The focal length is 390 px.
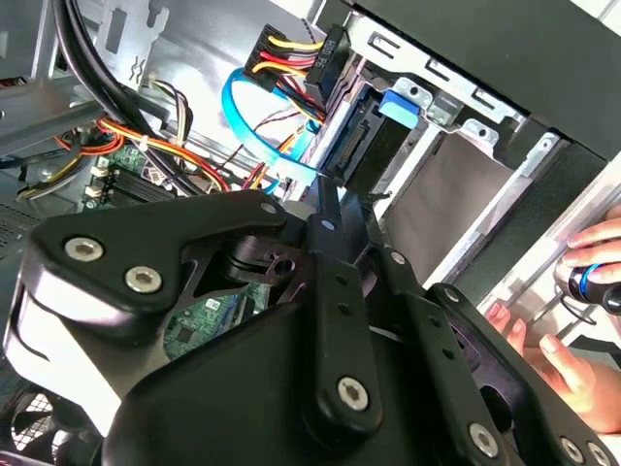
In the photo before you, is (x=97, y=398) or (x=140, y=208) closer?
(x=97, y=398)

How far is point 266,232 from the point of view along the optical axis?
0.107m

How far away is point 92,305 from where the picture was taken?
0.064 m

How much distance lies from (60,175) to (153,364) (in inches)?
12.71

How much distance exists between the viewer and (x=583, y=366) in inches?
14.74

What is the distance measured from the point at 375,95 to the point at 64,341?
15.0 cm

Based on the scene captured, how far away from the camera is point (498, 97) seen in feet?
0.491

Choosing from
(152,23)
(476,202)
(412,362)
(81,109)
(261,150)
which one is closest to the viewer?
(412,362)

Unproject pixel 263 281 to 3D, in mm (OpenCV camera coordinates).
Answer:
(-13, 15, 113)

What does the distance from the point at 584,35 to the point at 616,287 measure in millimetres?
294

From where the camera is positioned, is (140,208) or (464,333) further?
(464,333)

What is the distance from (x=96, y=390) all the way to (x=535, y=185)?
17.1 cm

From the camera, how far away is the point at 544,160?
161 mm

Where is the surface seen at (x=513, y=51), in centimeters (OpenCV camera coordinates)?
(7.4, -6.5, 13.7)

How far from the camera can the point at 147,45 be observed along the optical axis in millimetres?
244

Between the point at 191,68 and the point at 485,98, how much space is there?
23.9cm

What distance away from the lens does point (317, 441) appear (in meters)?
0.061

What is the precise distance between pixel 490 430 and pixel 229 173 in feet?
1.012

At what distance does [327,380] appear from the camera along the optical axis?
0.063 m

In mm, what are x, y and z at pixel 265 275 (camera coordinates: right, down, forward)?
(-13, 13, 112)

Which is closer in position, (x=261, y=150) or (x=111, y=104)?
(x=261, y=150)

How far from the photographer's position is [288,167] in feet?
0.550

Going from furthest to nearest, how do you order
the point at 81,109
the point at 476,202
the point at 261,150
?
the point at 81,109 > the point at 476,202 > the point at 261,150
